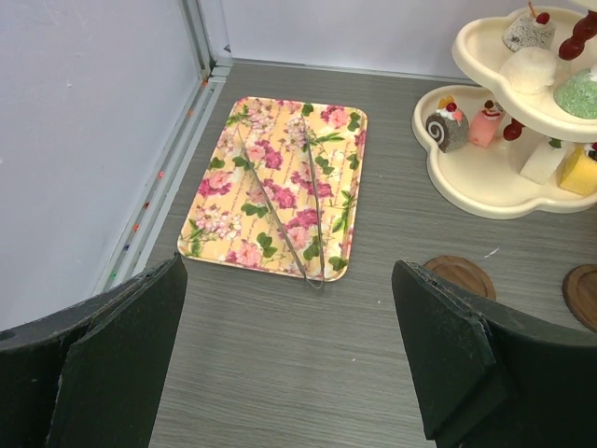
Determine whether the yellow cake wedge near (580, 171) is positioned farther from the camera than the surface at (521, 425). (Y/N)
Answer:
Y
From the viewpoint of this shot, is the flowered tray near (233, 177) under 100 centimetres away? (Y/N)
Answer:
Y
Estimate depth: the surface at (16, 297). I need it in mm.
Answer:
369 millimetres
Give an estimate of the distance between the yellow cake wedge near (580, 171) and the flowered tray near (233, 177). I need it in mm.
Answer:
460 millimetres
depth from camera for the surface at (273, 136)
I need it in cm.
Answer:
55.9 centimetres
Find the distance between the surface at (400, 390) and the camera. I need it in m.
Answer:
0.375 metres
